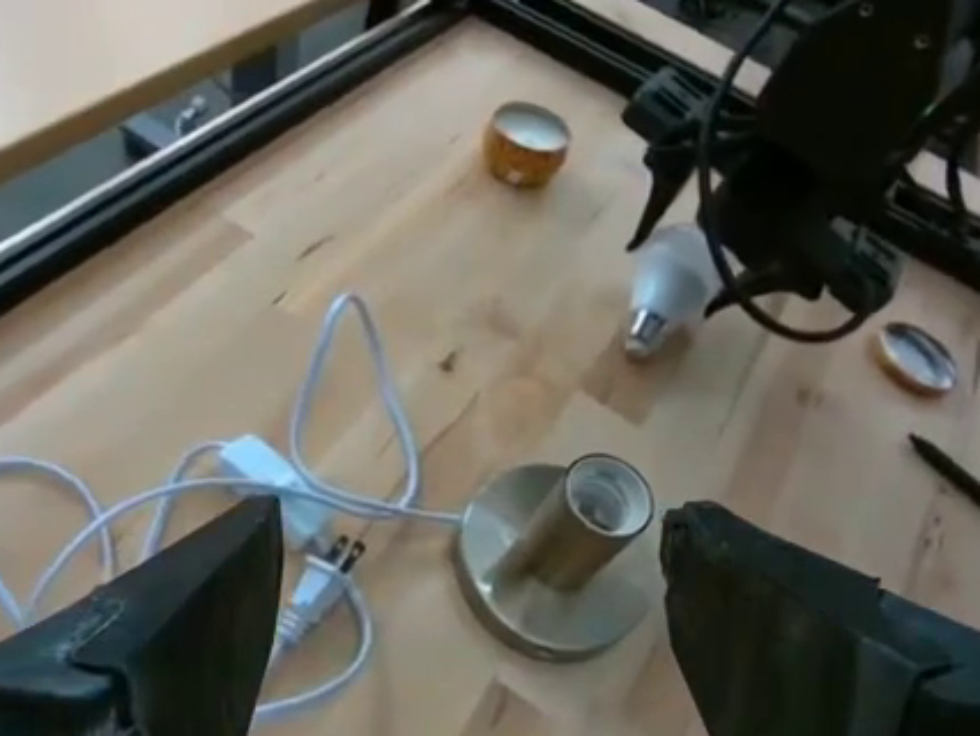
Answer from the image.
### For someone standing behind the camera and looking the same way, is the lightbulb to their left or right?
Right

### For someone behind the camera facing the same way, is the lightbulb on their left-hand side?
No

